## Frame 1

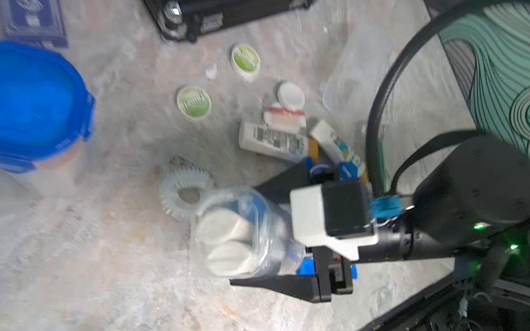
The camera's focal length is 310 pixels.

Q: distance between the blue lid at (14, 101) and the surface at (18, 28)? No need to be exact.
My estimate is 20 cm.

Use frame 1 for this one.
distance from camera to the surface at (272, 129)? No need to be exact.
Close to 44 cm.

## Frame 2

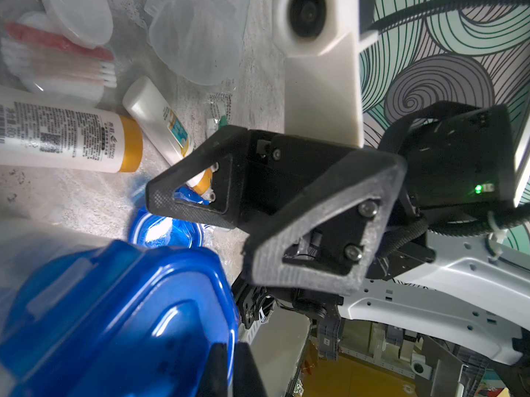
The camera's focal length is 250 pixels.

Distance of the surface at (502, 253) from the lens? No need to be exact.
Somewhere near 26 cm.

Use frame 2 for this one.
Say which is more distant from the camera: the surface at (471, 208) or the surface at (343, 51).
The surface at (471, 208), I'd say.

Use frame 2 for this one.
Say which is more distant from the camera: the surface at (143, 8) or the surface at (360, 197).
My answer is the surface at (143, 8).

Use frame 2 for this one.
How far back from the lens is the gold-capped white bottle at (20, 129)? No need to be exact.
It's about 12 cm away.

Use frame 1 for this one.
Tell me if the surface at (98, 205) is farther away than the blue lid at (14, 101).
yep

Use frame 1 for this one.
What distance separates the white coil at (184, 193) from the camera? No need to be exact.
I'd say 39 cm.

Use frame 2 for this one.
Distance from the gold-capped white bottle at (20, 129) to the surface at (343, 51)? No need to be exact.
Roughly 17 cm.

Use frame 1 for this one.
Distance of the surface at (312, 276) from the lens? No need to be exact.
Roughly 25 cm.

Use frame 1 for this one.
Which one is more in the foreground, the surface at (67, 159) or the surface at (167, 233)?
The surface at (67, 159), it seems.

